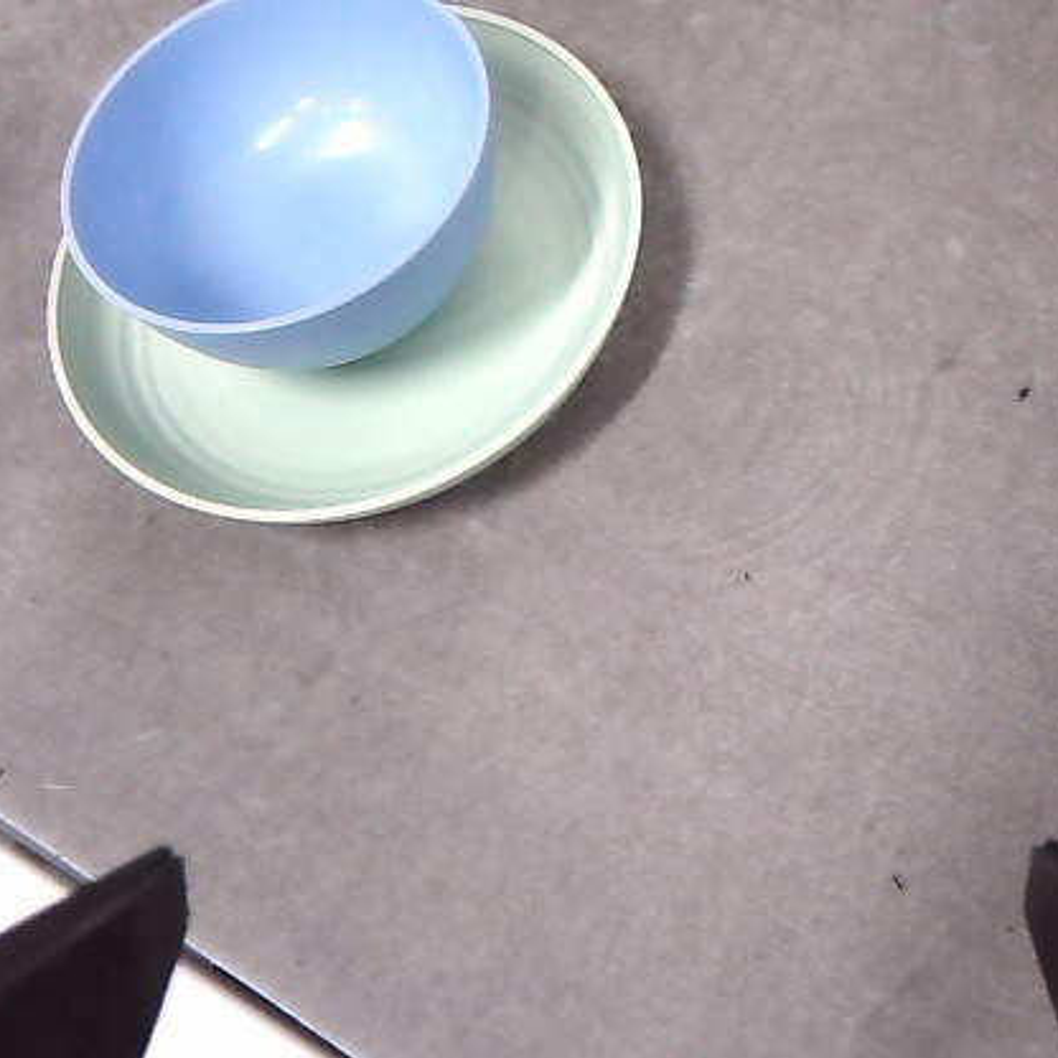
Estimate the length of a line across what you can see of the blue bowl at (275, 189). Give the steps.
True size ≈ 13.6 cm
Opposite edges: (62, 183), (489, 183)
Size in pixels = 489 − 62 = 427 px
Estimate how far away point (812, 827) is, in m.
0.304
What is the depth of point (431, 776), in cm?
32.7
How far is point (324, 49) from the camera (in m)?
0.386
